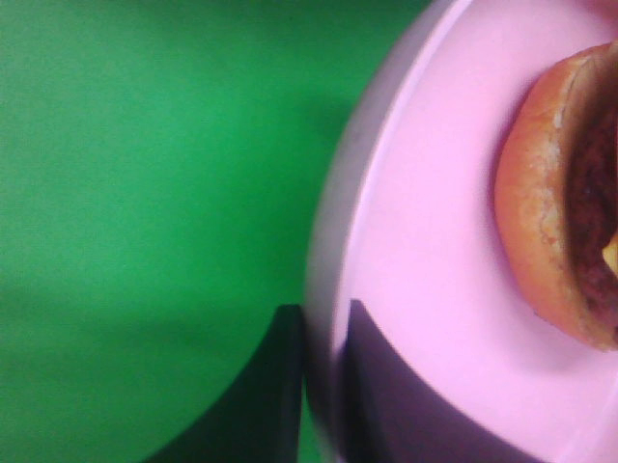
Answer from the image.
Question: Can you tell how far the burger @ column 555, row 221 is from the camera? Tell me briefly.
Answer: Roughly 15.1 cm.

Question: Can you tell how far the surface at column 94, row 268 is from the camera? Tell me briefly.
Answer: Roughly 19.8 cm.

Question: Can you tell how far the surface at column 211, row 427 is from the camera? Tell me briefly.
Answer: Roughly 6.9 cm.

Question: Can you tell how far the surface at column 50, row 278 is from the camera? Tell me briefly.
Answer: Roughly 18.8 cm.

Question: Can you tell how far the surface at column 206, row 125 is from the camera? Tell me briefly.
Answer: Roughly 22.3 cm.

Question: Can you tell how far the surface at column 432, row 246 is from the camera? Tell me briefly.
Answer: Roughly 15.3 cm.

